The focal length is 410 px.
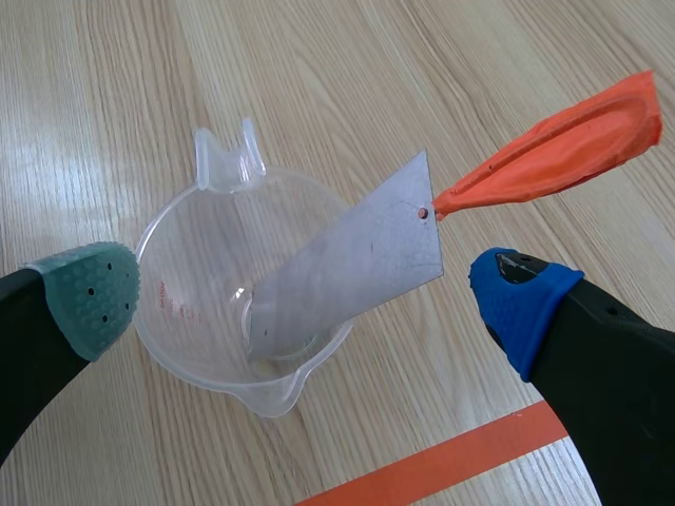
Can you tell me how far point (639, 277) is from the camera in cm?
24.6

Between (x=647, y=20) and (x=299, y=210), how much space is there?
318 millimetres

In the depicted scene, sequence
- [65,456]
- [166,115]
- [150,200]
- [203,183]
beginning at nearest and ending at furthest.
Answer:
[203,183], [65,456], [150,200], [166,115]

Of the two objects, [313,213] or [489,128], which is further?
[489,128]

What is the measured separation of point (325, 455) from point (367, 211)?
13.9 cm

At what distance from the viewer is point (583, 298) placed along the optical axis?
3.20 inches

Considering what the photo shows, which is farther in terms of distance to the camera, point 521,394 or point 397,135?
point 397,135

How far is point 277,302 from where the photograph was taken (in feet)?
0.695

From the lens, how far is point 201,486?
0.699 ft

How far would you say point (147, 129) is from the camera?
0.301 meters

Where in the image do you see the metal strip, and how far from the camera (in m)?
(353,258), 0.157 m

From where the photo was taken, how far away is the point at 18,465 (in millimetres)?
220

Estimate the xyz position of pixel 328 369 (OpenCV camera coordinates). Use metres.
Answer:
(-0.009, 0.067, 0.233)

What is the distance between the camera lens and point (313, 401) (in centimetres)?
22.7

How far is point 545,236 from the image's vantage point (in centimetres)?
25.9

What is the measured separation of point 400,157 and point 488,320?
196 millimetres

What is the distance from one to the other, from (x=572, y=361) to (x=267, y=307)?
0.541ft

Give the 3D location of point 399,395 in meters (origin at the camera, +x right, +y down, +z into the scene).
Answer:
(0.030, 0.080, 0.227)

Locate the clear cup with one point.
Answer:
(185, 327)
